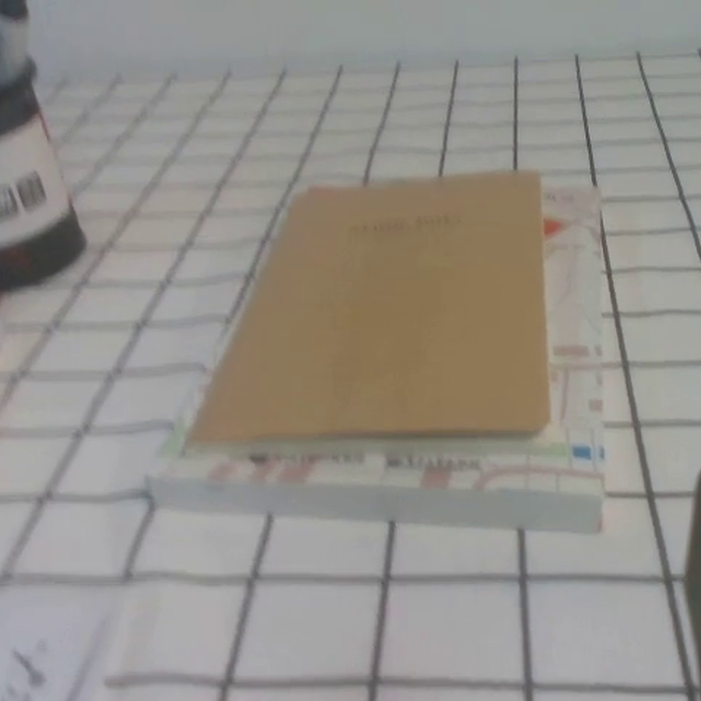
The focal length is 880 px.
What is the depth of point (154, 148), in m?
0.649
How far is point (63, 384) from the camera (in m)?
0.423
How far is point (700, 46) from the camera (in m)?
0.728
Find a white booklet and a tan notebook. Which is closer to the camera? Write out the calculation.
White booklet: at (542, 481), depth ≈ 31.9 cm
Tan notebook: at (393, 320), depth ≈ 39.2 cm
Compare the depths: 31.9 < 39.2
Closer to the camera: white booklet
